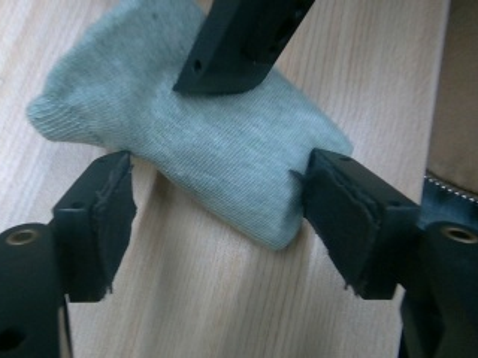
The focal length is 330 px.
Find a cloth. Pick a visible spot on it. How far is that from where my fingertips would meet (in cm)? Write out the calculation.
Where the fingertips would meet: at (211, 165), depth: about 10.8 cm
Cloth: at (226, 143), depth: about 9.9 cm
Ahead = object depth - fingertip depth = 9.9 - 10.8 = -0.9 cm
Right of the fingertips: about 0.4 cm
Down from the fingertips: about -0.6 cm
Straight-line distance = sqrt(ahead^2 + right^2 + down^2) = sqrt((-0.9)^2 + 0.4^2 + (-0.6)^2) = 1.2 cm
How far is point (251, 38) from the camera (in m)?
0.08
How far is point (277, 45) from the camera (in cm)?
8.7
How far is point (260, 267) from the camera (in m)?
0.11
